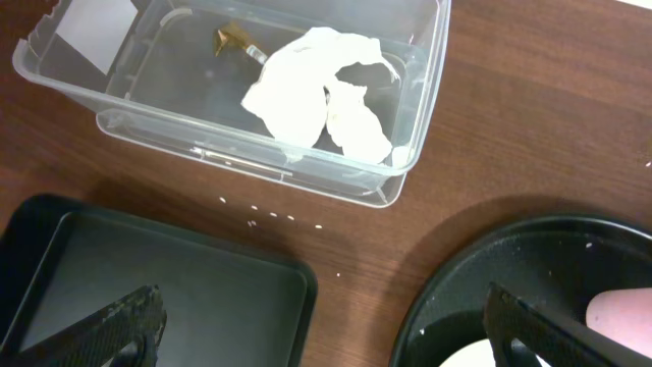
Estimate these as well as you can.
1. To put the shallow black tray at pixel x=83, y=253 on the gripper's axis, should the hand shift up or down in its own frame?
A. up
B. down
B. down
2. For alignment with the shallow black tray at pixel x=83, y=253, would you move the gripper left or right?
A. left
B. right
A. left
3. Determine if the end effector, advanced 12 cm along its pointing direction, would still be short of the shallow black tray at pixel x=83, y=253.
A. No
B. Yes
B. Yes
